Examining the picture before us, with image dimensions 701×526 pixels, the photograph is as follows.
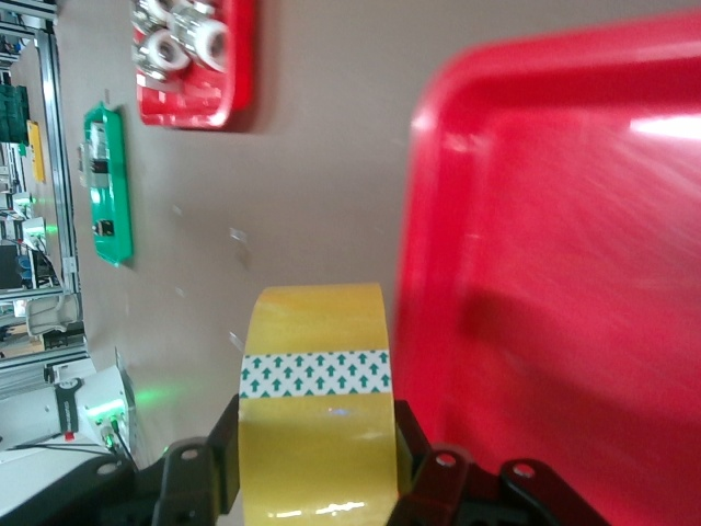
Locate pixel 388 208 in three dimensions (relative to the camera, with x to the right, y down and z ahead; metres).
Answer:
(0.024, -0.038, 0.286)

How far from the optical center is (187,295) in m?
0.629

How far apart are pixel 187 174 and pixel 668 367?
56.2 centimetres

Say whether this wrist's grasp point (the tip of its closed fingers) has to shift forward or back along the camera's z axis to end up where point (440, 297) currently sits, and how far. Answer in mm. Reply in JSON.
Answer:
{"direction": "forward", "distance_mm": 77}

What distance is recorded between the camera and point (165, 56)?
499 mm

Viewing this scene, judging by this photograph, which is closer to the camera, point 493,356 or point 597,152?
point 597,152

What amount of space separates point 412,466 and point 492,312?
12.8 centimetres

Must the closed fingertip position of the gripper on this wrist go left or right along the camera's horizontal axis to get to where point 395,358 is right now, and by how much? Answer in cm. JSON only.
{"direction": "right", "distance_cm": 3.6}

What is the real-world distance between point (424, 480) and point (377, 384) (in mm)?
43

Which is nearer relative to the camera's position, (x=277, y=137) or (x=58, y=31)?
(x=277, y=137)

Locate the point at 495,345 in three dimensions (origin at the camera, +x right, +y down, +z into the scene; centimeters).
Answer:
(7.8, 4.4, 23.1)

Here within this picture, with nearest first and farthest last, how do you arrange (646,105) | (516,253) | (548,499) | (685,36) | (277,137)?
(548,499) → (685,36) → (646,105) → (516,253) → (277,137)

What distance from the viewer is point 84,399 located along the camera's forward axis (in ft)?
3.371

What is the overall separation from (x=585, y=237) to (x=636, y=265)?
0.024m

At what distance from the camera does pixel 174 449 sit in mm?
118

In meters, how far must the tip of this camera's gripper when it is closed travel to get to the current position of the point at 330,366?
0.028

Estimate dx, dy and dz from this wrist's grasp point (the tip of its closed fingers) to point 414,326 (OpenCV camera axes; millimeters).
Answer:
(45, -25, 76)

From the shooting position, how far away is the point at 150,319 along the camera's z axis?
2.698 feet

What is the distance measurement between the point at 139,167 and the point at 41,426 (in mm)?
683

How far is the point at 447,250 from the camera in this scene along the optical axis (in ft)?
0.767

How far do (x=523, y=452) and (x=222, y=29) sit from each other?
407 mm

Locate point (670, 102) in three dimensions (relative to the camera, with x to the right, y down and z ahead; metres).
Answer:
(0.118, -0.060, 0.156)

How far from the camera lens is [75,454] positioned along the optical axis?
1.032 meters

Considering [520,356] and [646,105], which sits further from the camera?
[520,356]

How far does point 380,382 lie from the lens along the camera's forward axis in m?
0.145

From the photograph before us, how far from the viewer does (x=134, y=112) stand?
0.756 meters

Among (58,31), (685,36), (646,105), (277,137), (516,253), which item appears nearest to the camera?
(685,36)
